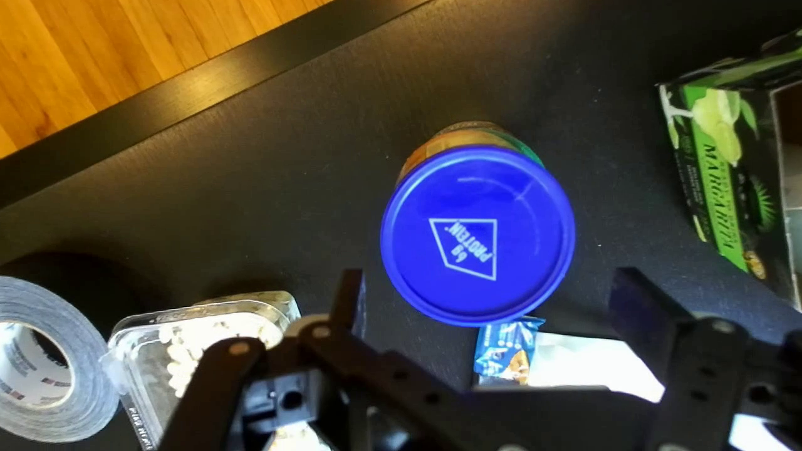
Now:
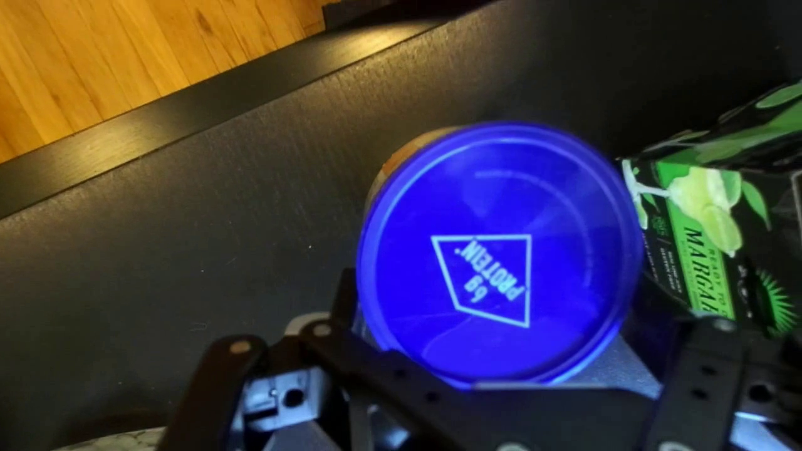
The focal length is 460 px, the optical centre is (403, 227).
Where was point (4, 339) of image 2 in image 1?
[169, 219]
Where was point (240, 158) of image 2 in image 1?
[334, 84]
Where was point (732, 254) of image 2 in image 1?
[735, 164]
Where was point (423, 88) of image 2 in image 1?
[484, 22]
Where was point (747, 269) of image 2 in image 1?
[744, 176]
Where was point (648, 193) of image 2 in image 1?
[678, 115]
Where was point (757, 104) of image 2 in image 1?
[797, 33]
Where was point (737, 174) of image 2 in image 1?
[737, 93]
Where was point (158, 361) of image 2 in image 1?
[273, 241]
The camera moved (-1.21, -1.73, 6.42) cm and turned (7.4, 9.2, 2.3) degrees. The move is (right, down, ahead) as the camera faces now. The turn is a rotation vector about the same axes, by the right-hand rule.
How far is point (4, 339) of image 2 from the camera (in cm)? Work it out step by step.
In image 1: (169, 219)
Lens distortion: small
Without the rotation = (169, 219) rotated by (-7.4, -9.2, -2.3) degrees = (65, 293)
Disparity in x = 65 - 4 = 61 px
Pixels from centre = 65 - 403 = -338 px
Depth = (focal length × move right - pixels from centre × move ahead) / disparity = (460 × (-1.21) - (-338) × 6.42) / 61 = (-556.6 - (-2169.96)) / 61 = 1613.36 / 61 = 26.4 cm
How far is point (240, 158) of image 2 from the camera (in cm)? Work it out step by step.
In image 1: (334, 84)
Lens distortion: small
Without the rotation = (334, 84) rotated by (-7.4, -9.2, -2.3) degrees = (255, 147)
Disparity in x = 255 - 240 = 15 px
Pixels from centre = 255 - 403 = -148 px
Depth = (focal length × move right - pixels from centre × move ahead) / disparity = (460 × (-1.21) - (-148) × 6.42) / 15 = (-556.6 - (-950.16)) / 15 = 393.56 / 15 = 26.2 cm
